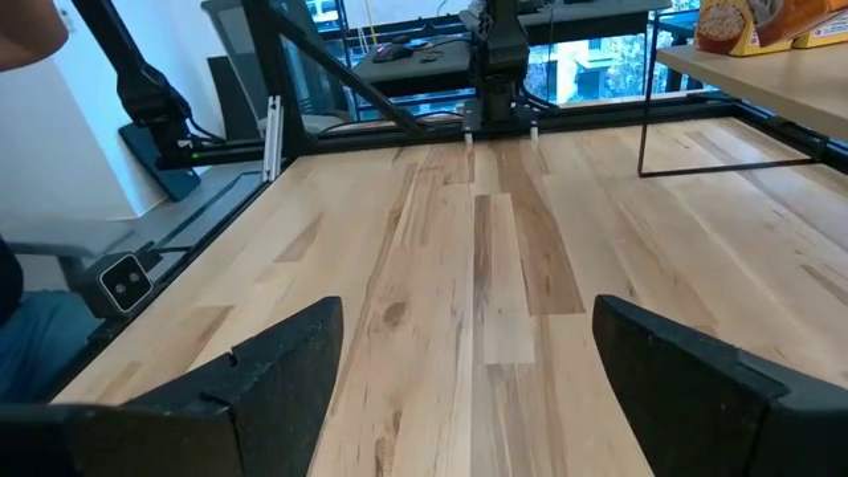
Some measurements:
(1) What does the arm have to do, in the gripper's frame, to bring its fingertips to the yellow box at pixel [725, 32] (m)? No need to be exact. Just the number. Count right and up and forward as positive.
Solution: 0.25, 0.09, 0.33
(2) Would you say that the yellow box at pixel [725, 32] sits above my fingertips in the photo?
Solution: yes
